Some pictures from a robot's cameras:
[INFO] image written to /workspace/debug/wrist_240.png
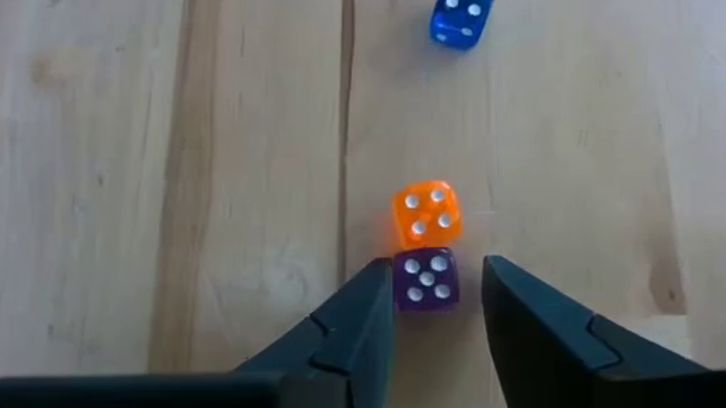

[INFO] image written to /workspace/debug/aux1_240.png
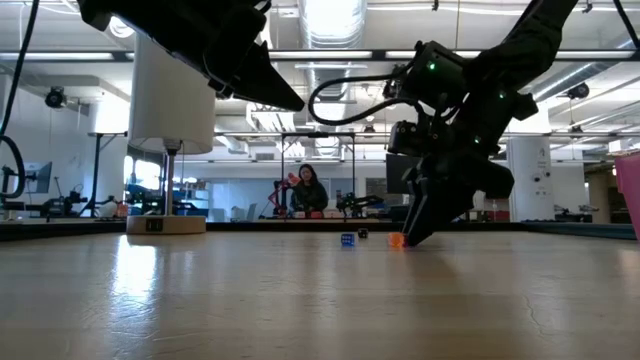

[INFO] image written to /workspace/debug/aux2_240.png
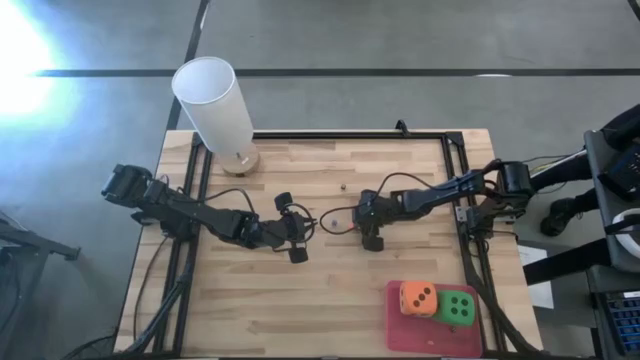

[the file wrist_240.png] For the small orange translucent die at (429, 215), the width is 1.6 cm.
